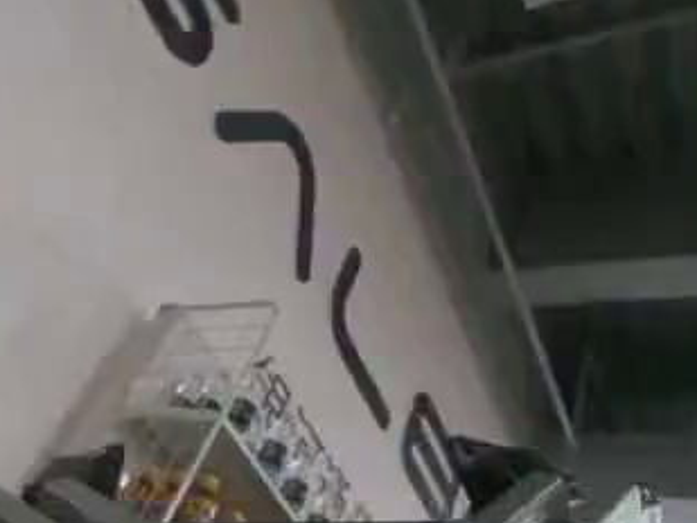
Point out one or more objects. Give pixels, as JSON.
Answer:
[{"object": "clear rack", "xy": [219, 415]}]

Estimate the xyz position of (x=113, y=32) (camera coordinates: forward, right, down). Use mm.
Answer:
(1560, -504, -489)

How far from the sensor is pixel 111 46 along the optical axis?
1549mm

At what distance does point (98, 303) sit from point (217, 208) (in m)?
0.45

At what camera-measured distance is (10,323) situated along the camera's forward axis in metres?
1.25

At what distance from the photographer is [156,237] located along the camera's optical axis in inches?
63.18

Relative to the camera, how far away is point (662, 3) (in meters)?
2.67

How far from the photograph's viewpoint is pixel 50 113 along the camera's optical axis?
4.550ft

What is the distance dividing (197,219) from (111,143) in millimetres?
292

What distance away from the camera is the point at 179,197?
167.9cm

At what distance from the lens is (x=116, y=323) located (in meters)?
1.47

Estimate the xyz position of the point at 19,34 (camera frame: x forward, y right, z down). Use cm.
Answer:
(134.5, -61.9, -42.5)

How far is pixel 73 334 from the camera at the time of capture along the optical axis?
137.4 centimetres
